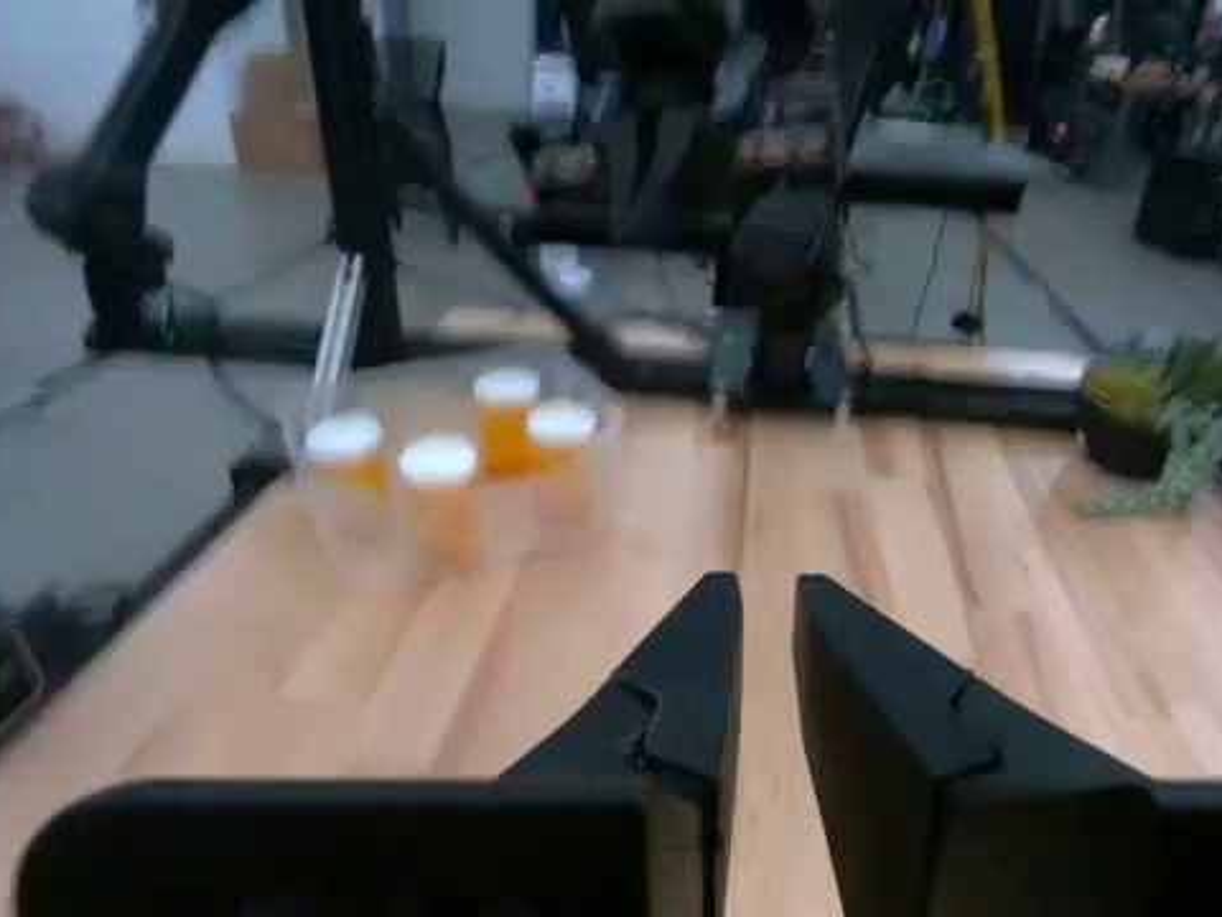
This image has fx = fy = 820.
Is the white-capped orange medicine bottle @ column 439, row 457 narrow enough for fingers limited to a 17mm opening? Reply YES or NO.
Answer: NO.
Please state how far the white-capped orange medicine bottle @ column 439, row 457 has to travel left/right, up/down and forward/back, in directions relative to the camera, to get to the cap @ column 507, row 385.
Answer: 19mm right, 51mm up and 92mm forward.
